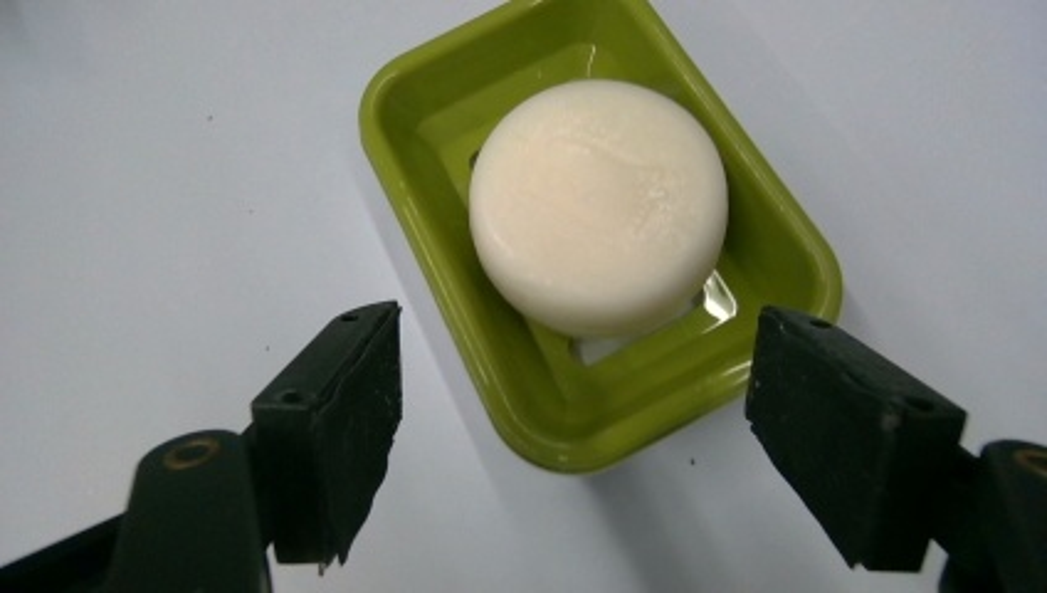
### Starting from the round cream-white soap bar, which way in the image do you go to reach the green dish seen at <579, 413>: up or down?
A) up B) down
B) down

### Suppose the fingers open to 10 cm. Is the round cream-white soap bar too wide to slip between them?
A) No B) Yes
A) No

